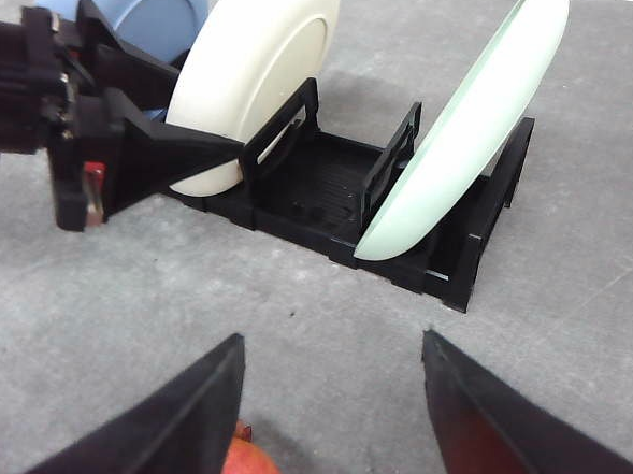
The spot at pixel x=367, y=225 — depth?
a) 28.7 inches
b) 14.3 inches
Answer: b
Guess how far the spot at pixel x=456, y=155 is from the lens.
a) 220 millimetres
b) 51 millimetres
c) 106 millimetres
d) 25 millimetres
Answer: a
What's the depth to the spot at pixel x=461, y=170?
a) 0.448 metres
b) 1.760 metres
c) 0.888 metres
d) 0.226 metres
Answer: d
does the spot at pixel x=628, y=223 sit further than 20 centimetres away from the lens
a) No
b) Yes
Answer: b
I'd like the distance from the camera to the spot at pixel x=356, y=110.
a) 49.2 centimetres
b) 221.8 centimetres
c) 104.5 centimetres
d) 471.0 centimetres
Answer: a
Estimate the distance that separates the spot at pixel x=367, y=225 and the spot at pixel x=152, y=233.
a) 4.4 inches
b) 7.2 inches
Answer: b
